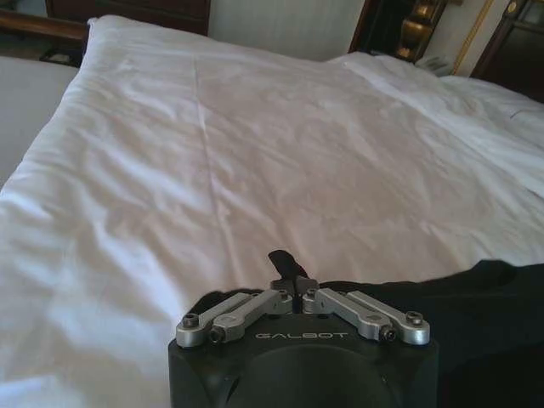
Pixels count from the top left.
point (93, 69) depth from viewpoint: 88.8cm.
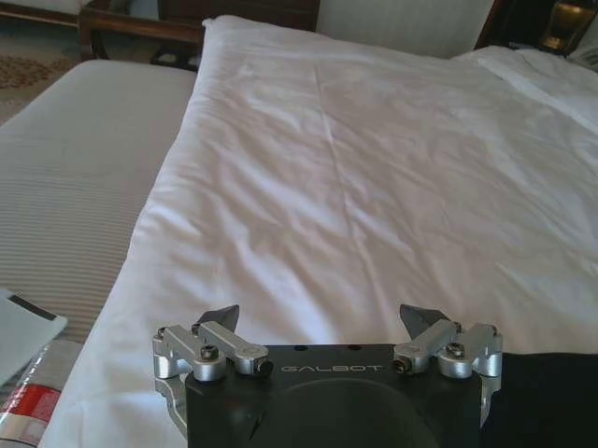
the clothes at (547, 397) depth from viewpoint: 35.8cm.
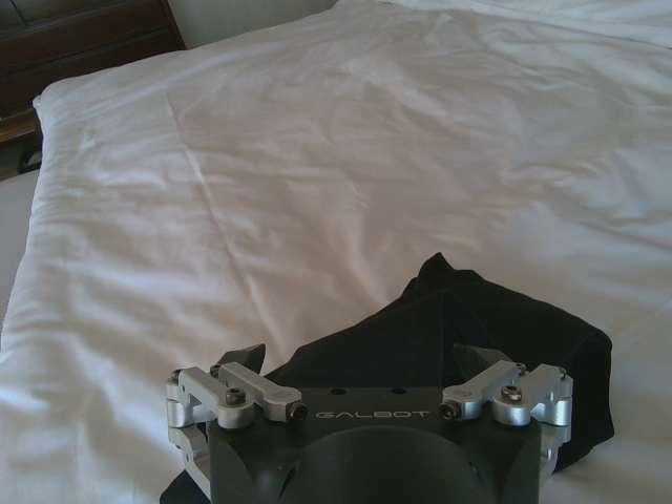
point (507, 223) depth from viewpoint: 46.8cm.
